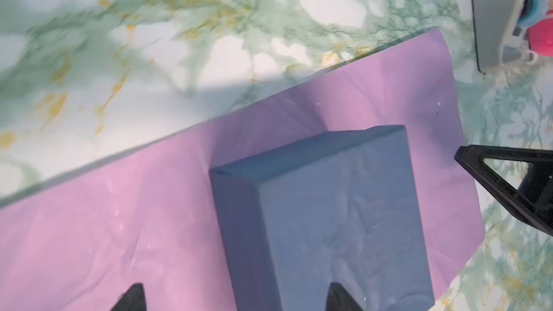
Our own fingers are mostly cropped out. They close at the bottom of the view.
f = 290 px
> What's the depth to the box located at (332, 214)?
Roughly 0.175 m from the viewpoint.
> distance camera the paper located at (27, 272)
Close to 0.168 m.
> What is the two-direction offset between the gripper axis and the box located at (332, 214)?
To center the box located at (332, 214) on the tool axis, the gripper moves 0.060 m to the right and 0.033 m down.
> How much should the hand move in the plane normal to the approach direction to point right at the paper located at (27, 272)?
Go 0.119 m to the left and 0.056 m down.
